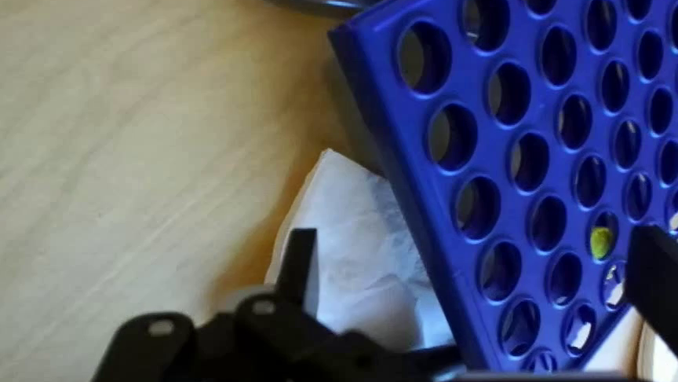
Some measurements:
<question>which is nearer, the surface at x=94, y=163 or the blue rack near x=559, y=159</question>
<answer>The surface at x=94, y=163 is closest.</answer>
<question>Hey, which is nearer the camera, the surface at x=286, y=306 or the surface at x=553, y=250?</question>
<answer>Closer: the surface at x=286, y=306</answer>
<question>What's the camera's distance to the surface at x=170, y=120 (cm)?</question>
<answer>18.7 centimeters.</answer>
<question>What's the z-distance of the surface at x=177, y=118 from the camera (cm)?</question>
<answer>Maybe 18.8 centimeters.</answer>
<question>The surface at x=675, y=330 is how far from the camera (cm)?</question>
<answer>Depth: 13.4 centimeters.</answer>
